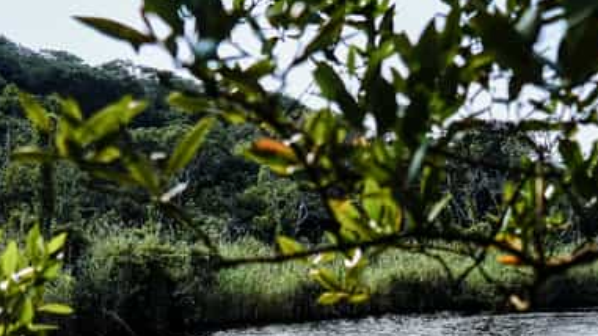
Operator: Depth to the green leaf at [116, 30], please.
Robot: 878mm.
